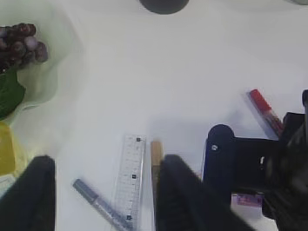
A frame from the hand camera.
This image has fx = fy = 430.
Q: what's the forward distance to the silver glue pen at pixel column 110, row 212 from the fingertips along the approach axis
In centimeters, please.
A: 31.2 cm along the approach axis.
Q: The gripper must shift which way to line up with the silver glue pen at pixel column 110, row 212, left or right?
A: Easy: right.
